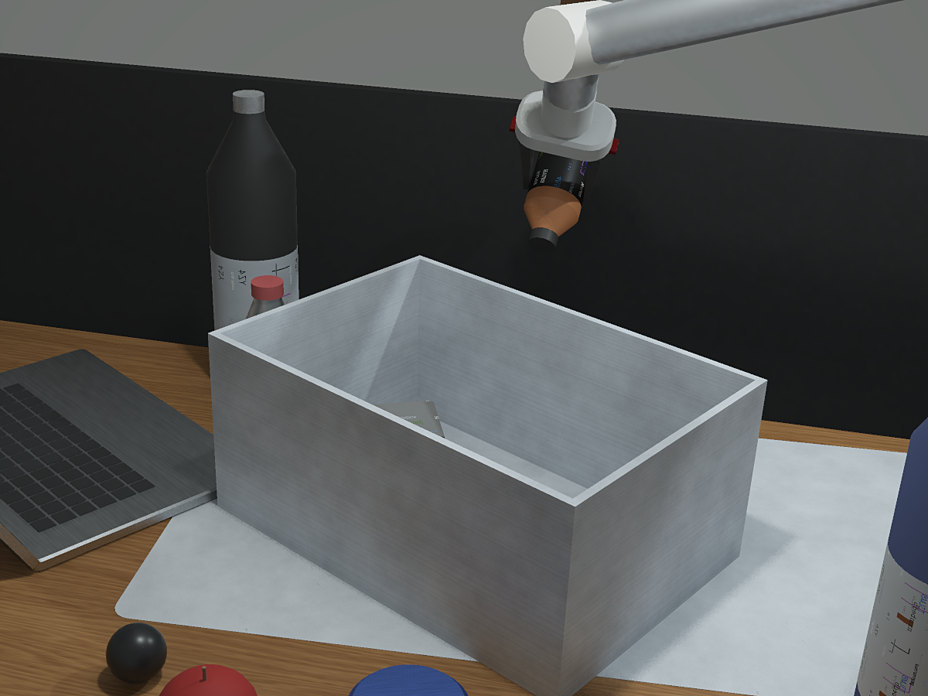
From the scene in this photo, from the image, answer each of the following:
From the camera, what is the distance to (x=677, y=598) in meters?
0.991

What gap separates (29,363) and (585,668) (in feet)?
2.461

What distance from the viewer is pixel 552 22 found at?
108.9 cm

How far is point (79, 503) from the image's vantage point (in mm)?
1080

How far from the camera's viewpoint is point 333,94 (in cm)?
148.3

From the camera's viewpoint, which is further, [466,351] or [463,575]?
[466,351]

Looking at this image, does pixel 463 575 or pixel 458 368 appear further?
pixel 458 368

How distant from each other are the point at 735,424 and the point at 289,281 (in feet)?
1.638

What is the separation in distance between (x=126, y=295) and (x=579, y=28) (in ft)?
2.721

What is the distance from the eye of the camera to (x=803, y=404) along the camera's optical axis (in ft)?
4.987

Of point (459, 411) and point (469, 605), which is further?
point (459, 411)

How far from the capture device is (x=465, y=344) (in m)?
1.199

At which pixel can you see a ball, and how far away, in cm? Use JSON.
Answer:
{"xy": [136, 653], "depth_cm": 87.1}

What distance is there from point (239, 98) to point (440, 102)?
33.6cm

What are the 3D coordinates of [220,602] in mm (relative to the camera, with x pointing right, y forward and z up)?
(-193, 982, -201)

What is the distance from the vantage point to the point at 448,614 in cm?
93.6

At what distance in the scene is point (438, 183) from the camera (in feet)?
4.928

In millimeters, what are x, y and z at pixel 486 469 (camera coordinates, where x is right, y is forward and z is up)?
(16, 858, -84)
